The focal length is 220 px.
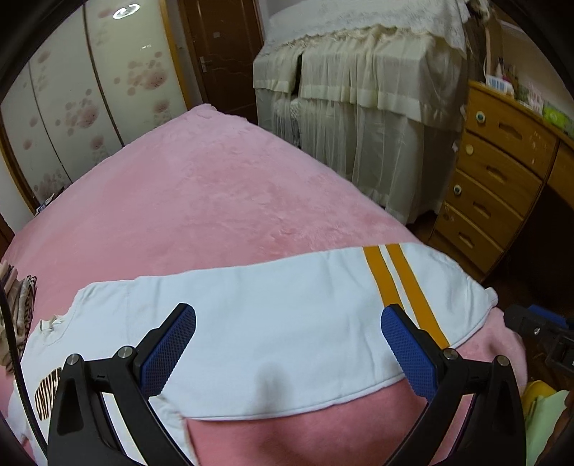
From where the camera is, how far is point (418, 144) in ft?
2.027

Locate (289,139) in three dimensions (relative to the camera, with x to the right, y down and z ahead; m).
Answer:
(0.026, -0.659, 1.311)

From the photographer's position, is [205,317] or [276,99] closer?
[205,317]

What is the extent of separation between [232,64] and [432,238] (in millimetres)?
2770

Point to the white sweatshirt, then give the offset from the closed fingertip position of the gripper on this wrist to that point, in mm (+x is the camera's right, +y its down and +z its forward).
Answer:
[273, 323], offset (-12, 41, 69)

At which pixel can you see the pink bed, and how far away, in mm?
(215, 186), 377 mm

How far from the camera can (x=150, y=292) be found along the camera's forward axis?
238 millimetres

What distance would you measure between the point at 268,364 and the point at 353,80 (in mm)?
948

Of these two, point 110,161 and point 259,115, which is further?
point 259,115

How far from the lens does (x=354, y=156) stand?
94.2 cm

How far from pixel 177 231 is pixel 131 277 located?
104mm

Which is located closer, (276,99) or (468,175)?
(468,175)

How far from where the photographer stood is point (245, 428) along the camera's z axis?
13.7 cm

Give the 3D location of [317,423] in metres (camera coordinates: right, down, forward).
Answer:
(0.026, 0.146, 0.133)

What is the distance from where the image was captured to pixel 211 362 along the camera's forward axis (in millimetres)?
178

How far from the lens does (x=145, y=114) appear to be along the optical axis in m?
1.459

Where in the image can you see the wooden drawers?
[495, 179]

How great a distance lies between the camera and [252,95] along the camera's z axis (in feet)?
7.807

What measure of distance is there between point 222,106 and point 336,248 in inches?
110.67

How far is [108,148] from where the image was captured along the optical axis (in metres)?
1.443
